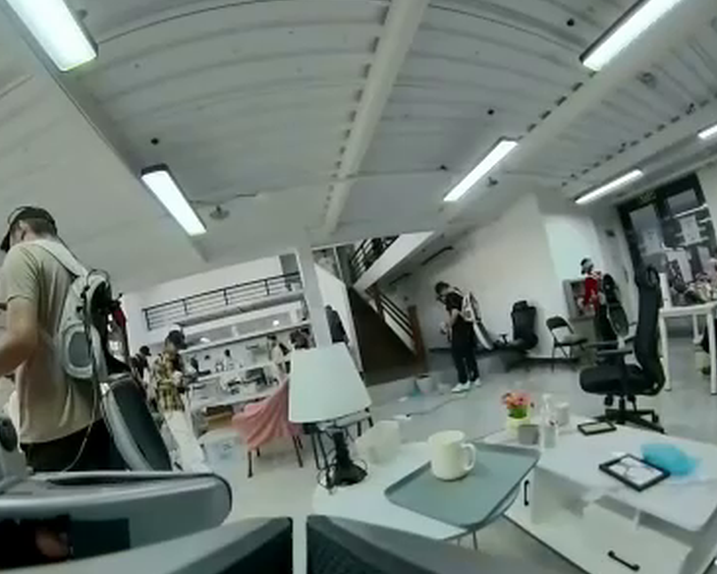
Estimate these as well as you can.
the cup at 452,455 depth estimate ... 0.57 m
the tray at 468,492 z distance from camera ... 0.50 m
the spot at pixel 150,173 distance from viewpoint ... 1.84 m
